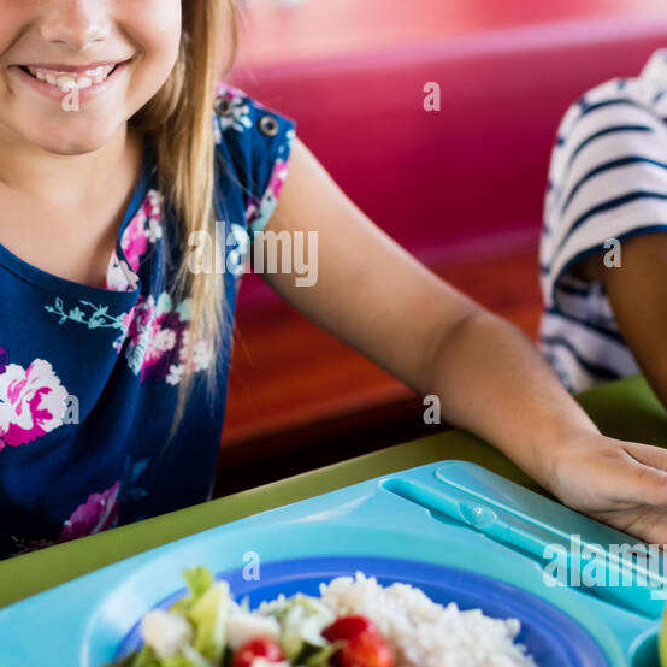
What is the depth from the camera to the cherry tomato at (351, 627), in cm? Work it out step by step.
Edge pixels: (327, 642), (366, 617)
Physical size across the line of sight ~ 2.3 cm
Size in pixels = sqrt((366 - 327)**2 + (642 - 617)**2) = 46 px
Focal length ~ 1370 px
Distance from the camera = focal length * physical size / size in pixels = 1370 * 2.3 / 46 = 68.5 cm
